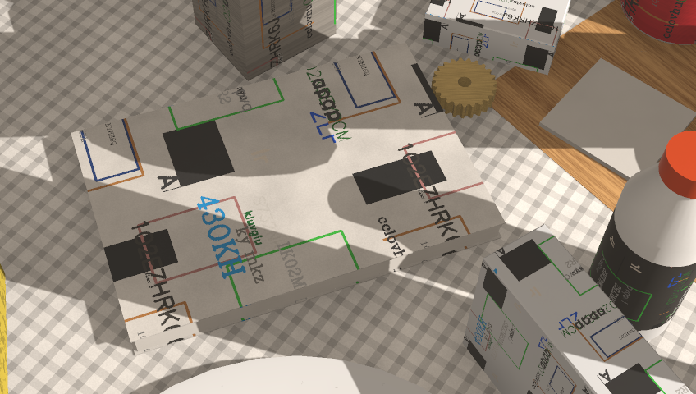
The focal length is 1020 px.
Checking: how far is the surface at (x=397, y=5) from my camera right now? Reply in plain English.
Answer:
Along the camera's viewing axis, the surface at (x=397, y=5) is 717 millimeters out.
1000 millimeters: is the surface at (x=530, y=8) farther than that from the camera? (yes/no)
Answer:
No.
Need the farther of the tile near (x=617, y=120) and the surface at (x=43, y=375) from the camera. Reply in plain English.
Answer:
For the tile near (x=617, y=120) versus the surface at (x=43, y=375), the deeper object is the tile near (x=617, y=120).
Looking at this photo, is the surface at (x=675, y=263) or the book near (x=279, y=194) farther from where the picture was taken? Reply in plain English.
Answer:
Of the pair the surface at (x=675, y=263) and the book near (x=279, y=194), the one farther out is the book near (x=279, y=194).
